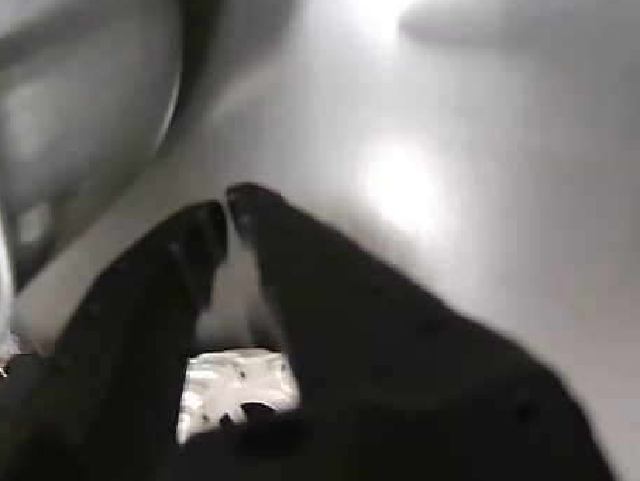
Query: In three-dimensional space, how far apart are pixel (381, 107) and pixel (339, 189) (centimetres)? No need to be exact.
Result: About 4 centimetres
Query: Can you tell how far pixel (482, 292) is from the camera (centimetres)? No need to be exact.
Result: About 21 centimetres
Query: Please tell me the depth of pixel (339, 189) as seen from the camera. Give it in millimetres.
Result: About 208 millimetres
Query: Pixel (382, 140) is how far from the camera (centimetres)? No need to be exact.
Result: About 19 centimetres
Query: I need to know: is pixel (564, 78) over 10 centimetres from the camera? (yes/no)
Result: Yes
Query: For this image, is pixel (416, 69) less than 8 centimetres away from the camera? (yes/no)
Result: No
